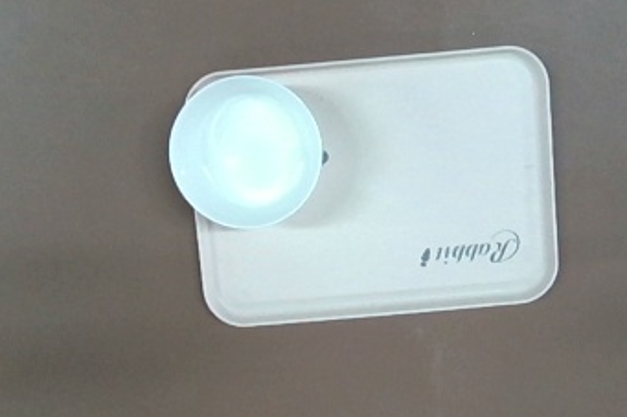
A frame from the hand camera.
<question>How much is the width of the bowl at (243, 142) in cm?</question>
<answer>Around 12.0 centimetres.</answer>
